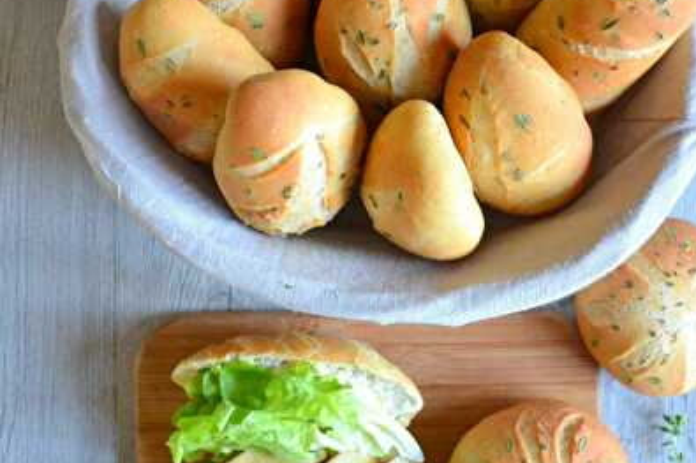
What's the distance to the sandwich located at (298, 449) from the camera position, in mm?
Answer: 740 millimeters
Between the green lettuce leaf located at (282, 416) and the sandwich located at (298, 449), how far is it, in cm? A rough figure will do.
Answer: 2 centimeters
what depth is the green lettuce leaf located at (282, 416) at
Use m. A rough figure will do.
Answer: 0.73 meters
